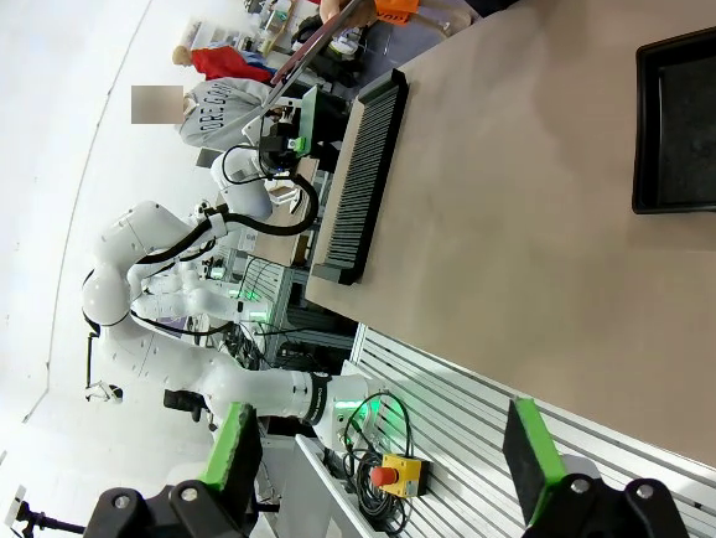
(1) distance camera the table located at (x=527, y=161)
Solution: Roughly 54.3 cm
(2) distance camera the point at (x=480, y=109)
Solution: Roughly 66.2 cm
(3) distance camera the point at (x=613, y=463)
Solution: Roughly 45.1 cm
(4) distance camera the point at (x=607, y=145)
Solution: Roughly 42.5 cm
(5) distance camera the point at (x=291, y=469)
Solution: Roughly 124.4 cm
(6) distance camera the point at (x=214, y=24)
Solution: Roughly 449.2 cm
